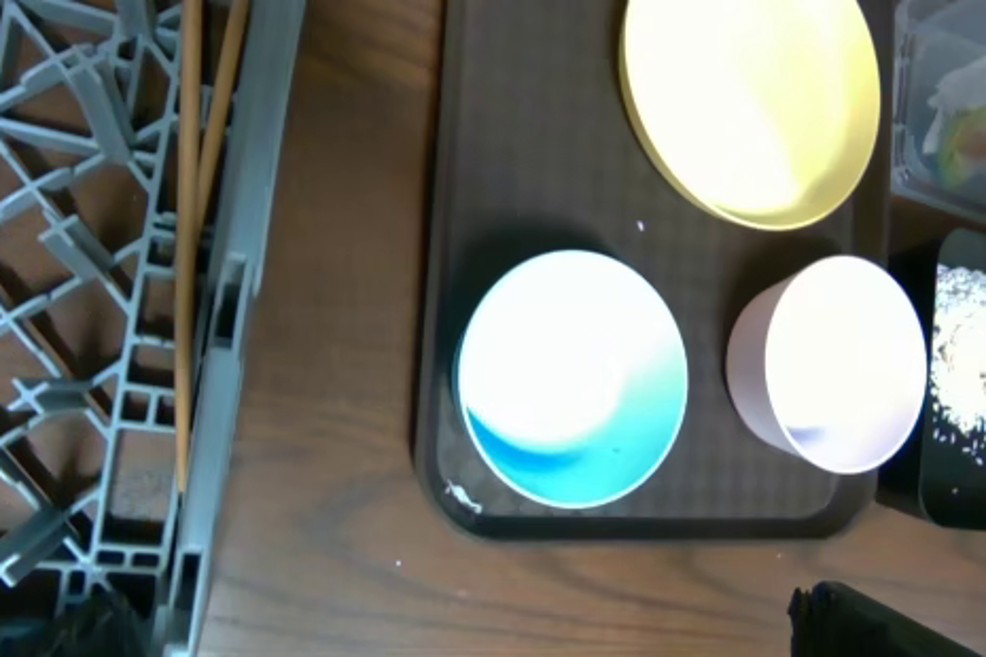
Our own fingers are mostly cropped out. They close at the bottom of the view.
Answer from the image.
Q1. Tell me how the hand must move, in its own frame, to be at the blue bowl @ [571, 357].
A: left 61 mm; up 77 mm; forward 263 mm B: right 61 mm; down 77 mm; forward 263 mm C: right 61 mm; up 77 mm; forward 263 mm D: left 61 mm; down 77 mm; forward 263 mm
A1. B: right 61 mm; down 77 mm; forward 263 mm

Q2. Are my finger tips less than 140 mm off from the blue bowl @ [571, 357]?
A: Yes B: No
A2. B: No

